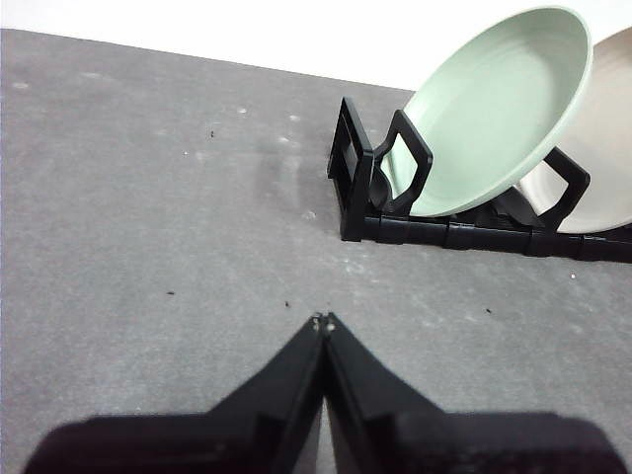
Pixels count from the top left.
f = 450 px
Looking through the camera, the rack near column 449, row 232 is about 14.9 in away.
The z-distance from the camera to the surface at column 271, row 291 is 11.9 in.
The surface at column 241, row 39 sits 27.0 in from the camera.
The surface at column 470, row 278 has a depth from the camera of 13.9 in.
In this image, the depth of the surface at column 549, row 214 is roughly 15.5 in.
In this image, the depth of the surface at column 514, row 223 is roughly 16.0 in.
